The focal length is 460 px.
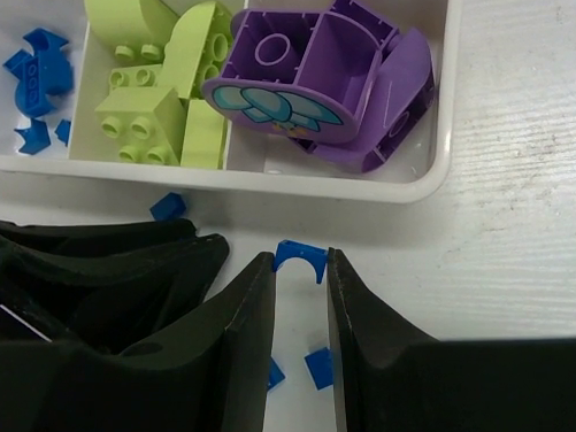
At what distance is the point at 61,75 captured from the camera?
0.268m

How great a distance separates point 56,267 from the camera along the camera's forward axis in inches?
5.38

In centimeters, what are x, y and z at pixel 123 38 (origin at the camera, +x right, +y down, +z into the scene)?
(-7.9, -8.6, 22.1)

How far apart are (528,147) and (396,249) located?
0.072 meters

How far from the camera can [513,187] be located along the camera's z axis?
187 mm

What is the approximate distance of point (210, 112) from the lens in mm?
200

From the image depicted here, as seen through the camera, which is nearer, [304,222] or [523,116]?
[523,116]

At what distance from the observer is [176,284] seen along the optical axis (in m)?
0.196

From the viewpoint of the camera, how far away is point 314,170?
218 millimetres

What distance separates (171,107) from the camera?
20.2 centimetres

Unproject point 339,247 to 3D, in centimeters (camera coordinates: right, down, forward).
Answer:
(2.4, 1.5, 21.3)

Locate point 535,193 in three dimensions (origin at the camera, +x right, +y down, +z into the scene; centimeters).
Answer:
(10.4, -0.9, 18.4)

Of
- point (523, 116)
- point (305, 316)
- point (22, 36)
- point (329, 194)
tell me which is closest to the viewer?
point (329, 194)

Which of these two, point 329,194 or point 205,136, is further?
point 205,136

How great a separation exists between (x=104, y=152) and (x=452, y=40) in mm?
181

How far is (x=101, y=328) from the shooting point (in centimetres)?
16.6

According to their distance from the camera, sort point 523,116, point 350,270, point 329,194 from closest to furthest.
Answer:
point 350,270 → point 329,194 → point 523,116

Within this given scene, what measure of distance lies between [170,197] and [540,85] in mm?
184

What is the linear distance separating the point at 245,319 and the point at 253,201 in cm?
13.4

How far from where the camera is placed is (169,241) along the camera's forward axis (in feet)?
0.717

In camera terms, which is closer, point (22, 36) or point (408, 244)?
point (408, 244)

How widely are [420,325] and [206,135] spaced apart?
12.5 cm

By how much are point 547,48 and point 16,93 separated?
28.7 centimetres
